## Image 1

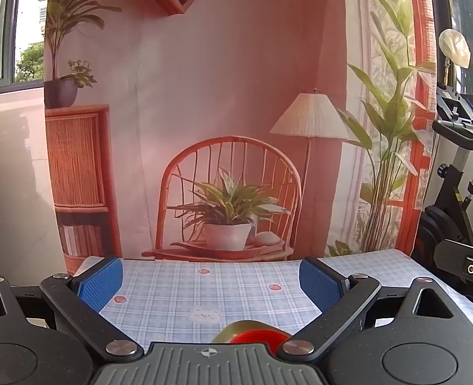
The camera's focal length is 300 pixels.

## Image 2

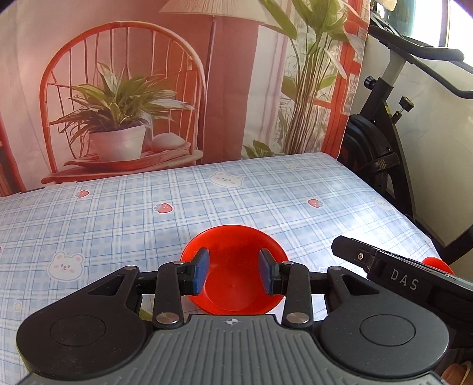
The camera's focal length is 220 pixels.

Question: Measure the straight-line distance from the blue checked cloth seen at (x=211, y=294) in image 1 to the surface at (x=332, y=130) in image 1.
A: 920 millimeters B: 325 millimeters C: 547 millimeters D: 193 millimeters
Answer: C

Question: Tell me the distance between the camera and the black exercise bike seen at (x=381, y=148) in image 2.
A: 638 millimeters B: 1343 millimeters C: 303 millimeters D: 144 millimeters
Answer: A

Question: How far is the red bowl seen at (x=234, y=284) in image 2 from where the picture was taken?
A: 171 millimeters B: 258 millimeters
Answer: B

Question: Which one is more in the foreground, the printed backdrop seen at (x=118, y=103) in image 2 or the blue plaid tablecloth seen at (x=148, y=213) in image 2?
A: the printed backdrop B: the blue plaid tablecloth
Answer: B

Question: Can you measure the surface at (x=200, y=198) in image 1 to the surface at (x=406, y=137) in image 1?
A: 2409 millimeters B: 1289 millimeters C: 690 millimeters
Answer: C

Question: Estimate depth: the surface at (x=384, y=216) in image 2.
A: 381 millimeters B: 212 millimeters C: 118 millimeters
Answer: A

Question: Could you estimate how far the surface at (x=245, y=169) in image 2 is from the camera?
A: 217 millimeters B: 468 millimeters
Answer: B

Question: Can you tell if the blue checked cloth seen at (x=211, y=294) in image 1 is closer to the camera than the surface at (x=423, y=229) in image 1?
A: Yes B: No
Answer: A

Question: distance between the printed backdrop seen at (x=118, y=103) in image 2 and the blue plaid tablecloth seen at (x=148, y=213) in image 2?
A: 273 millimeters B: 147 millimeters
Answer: A

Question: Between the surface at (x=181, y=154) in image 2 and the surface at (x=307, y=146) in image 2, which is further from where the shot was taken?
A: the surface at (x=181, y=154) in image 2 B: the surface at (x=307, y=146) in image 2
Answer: B

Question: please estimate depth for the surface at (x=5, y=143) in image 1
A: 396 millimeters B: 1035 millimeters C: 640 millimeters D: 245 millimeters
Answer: B

